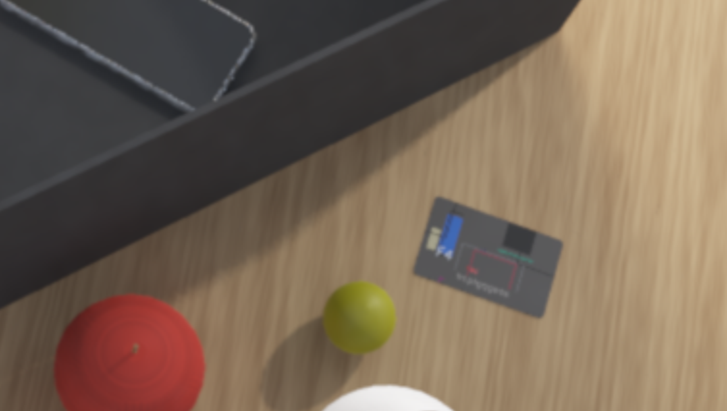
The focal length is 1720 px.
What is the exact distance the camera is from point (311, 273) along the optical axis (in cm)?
103.4

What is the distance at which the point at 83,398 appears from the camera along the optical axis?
0.923 m

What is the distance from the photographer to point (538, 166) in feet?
3.565

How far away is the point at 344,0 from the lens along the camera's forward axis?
3.593 ft

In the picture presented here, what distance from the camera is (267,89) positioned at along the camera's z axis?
2.922 feet

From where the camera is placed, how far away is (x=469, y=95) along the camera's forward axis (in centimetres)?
109.4

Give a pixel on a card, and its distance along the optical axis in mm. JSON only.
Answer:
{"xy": [488, 257], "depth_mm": 1059}

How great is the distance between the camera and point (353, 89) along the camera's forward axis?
3.213 ft

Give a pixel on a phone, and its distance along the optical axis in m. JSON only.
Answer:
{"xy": [126, 14], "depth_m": 1.054}

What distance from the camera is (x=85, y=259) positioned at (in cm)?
99.4

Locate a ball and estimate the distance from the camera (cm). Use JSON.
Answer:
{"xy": [359, 317], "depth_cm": 98.6}
